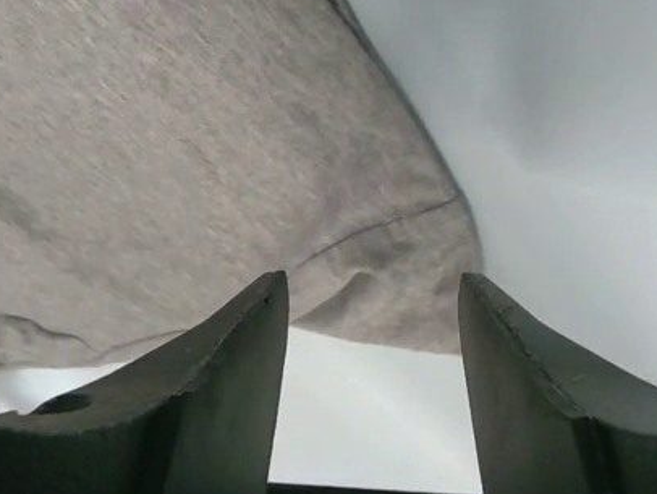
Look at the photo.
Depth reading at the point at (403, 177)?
19.0cm

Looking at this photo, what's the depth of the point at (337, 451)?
37.0cm

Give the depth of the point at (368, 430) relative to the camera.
33.7cm

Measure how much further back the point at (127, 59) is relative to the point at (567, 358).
11.5cm

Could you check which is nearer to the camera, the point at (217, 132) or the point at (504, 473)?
The point at (504, 473)

